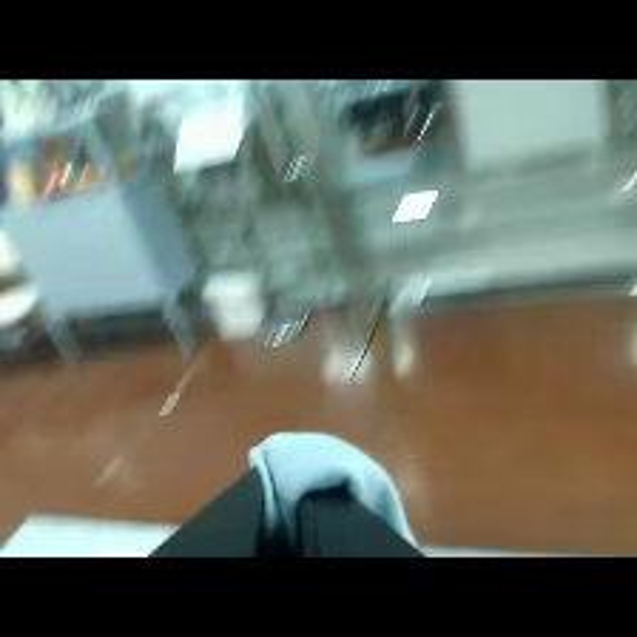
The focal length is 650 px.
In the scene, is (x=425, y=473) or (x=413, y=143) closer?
(x=425, y=473)

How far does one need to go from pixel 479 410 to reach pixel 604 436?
0.34m

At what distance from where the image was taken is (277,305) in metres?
2.76

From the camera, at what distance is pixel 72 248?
2.52 meters

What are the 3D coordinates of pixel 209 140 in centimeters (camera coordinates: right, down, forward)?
(-24.5, -78.4, 238.3)

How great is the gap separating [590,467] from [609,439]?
114mm

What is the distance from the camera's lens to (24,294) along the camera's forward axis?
109.77 inches

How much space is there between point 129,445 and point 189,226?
93.2 cm

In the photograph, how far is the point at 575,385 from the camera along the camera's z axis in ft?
5.96

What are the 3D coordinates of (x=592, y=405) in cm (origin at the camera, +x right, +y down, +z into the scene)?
(83.3, 13.2, 171.9)

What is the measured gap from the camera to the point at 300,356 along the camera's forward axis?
245.1 cm

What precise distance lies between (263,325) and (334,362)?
524mm

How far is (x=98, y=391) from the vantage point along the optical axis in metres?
2.66

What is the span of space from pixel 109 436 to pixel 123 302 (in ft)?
1.88

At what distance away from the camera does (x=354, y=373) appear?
7.294ft

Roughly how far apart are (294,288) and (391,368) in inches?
26.83

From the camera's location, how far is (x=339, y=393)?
7.071 feet

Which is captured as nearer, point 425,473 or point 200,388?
point 425,473

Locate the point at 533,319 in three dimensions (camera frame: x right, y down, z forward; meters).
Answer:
(0.858, -0.118, 2.178)

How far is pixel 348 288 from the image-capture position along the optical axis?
2.65 m
